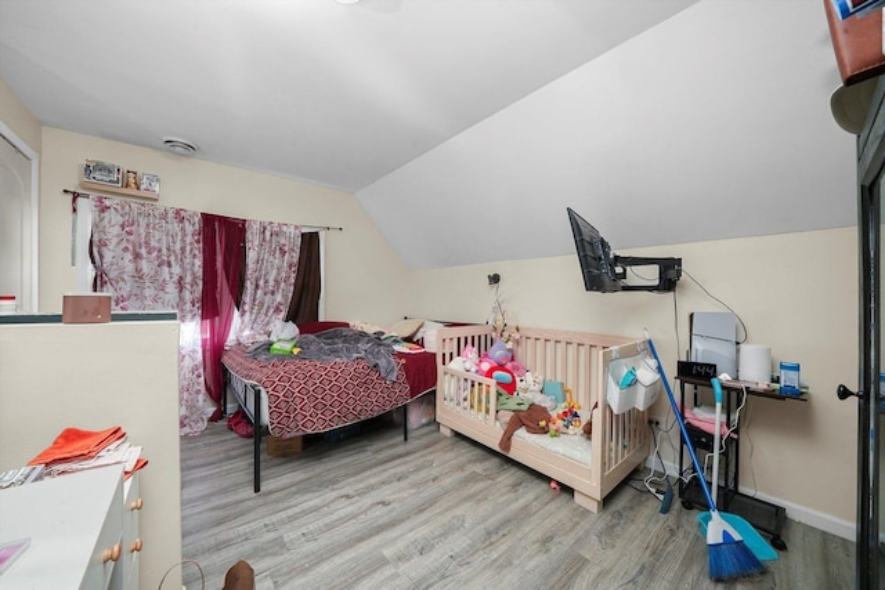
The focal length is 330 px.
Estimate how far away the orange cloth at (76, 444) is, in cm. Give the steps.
Opposite edges: (28, 464), (125, 432)
Physical size ≈ 30.3 cm
Apparent size = √((125 - 28)² + (464 - 432)²) = 102 px
Distance = focal length × physical size / apparent size = 330 × 30.3 / 102 = 98.0 cm
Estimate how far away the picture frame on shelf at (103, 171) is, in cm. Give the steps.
Opposite edges: (82, 169), (122, 176)
Physical size ≈ 32.9 cm
Apparent size = √((122 - 82)² + (176 - 169)²) = 41 px
Distance = focal length × physical size / apparent size = 330 × 32.9 / 41 = 264.8 cm
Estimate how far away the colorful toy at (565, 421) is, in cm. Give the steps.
Opposite edges: (565, 402), (565, 434)
Physical size ≈ 22.6 cm
Apparent size = 434 - 402 = 32 px
Distance = focal length × physical size / apparent size = 330 × 22.6 / 32 = 233.1 cm
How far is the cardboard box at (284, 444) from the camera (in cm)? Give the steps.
Opposite edges: (265, 446), (303, 447)
Physical size ≈ 28.2 cm
Apparent size = √((303 - 265)² + (447 - 446)²) = 38 px
Distance = focal length × physical size / apparent size = 330 × 28.2 / 38 = 244.9 cm
